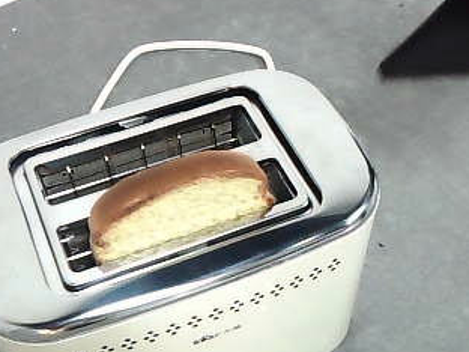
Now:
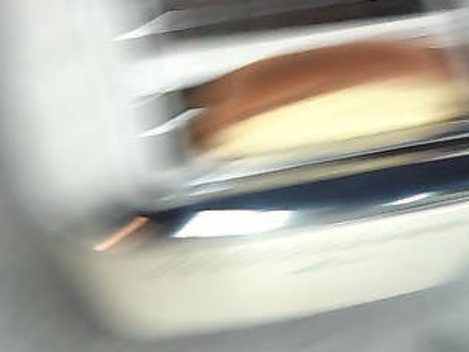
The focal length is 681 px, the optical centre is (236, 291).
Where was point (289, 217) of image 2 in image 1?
[171, 289]
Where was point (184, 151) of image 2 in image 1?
[87, 260]
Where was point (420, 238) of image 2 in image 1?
[281, 296]
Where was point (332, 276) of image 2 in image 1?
[230, 344]
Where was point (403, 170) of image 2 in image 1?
[244, 242]
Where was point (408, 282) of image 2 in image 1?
[302, 348]
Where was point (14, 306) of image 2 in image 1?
out of view
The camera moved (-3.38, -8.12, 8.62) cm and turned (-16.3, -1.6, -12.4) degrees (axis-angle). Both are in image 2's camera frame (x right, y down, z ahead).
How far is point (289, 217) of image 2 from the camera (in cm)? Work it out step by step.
In image 1: (171, 289)
Lens distortion: small
Without the rotation = (171, 289) rotated by (16.3, 1.6, 12.4) degrees = (211, 79)
Disparity in y = 79 - 217 = -138 px
Pixels from centre = 79 - 291 = -212 px
Depth = (focal length * move down - pixels from centre * move ahead) / disparity = (681 * (-8.12) - (-212) * 8.62) / (-138) = (-5529.72 - (-1827.44)) / (-138) = -3702.28 / (-138) = 26.8 cm
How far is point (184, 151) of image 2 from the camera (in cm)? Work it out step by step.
In image 1: (87, 260)
Lens distortion: small
Without the rotation = (87, 260) rotated by (16.3, 1.6, 12.4) degrees = (131, 28)
Disparity in y = 28 - 151 = -123 px
Pixels from centre = 28 - 291 = -263 px
Depth = (focal length * move down - pixels from centre * move ahead) / disparity = (681 * (-8.12) - (-263) * 8.62) / (-123) = (-5529.72 - (-2267.06)) / (-123) = -3262.66 / (-123) = 26.5 cm
